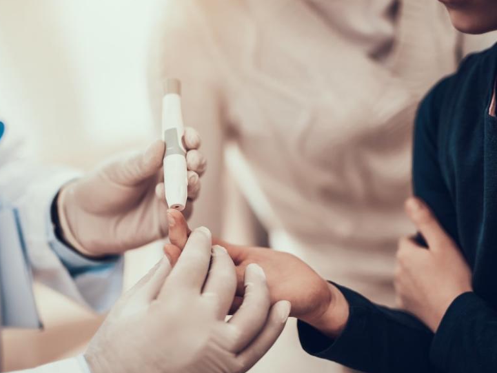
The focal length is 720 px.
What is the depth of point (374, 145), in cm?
68.9
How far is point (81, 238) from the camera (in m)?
0.624
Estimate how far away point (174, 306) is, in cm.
42.9
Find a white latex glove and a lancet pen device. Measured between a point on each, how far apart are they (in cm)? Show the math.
White latex glove: pixel (124, 200), depth ≈ 59.0 cm
Lancet pen device: pixel (174, 146), depth ≈ 51.1 cm
Gap in the image plane ≈ 5.9 cm
Depth gap = 59.0 - 51.1 = 7.9 cm
Straight-line distance = sqrt(gap in the image plane^2 + depth gap^2) = sqrt(5.9^2 + 7.9^2) = 9.9 cm
